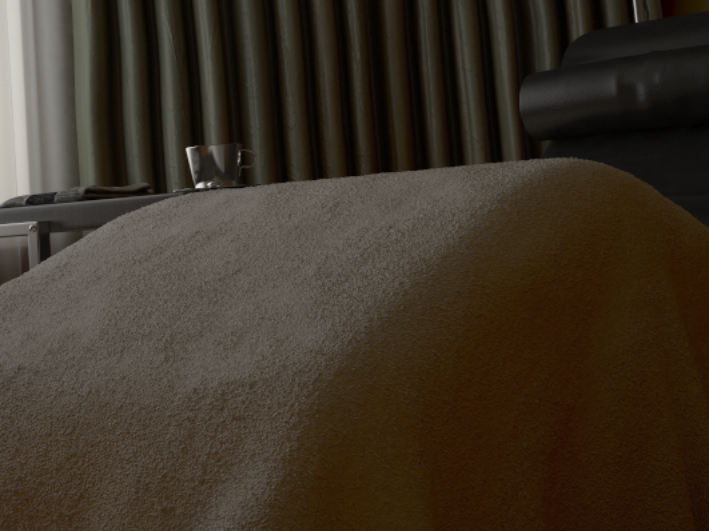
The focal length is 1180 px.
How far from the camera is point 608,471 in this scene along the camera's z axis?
3.51ft

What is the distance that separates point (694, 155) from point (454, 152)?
116 centimetres

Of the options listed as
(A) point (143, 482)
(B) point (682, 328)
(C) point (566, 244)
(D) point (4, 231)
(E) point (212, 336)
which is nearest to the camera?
(A) point (143, 482)

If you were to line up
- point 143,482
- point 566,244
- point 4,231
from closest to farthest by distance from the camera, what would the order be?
point 143,482 < point 566,244 < point 4,231

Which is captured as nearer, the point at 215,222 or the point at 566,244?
the point at 566,244

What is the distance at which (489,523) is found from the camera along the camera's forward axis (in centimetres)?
93

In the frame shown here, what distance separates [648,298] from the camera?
1144mm

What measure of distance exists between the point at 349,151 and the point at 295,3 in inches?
16.1

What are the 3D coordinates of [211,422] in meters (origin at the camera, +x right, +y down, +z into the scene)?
(-0.10, 0.11, 0.87)

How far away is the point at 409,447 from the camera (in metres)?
0.85

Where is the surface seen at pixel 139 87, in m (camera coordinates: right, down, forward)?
(-0.53, -0.43, 2.86)

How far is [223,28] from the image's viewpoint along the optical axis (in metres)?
2.93

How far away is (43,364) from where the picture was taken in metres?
1.03

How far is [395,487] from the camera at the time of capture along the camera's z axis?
0.83 m

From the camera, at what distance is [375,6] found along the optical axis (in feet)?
9.89

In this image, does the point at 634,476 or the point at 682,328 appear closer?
the point at 634,476

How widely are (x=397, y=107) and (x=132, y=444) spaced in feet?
7.15

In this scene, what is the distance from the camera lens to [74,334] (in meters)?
1.06

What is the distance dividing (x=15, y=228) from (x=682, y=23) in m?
1.27

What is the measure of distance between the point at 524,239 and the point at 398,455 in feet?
0.85

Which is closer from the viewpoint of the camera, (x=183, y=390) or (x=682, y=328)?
(x=183, y=390)

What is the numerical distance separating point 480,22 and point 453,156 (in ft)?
1.20

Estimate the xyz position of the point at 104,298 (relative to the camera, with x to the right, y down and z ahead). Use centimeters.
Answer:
(-24, 3, 112)
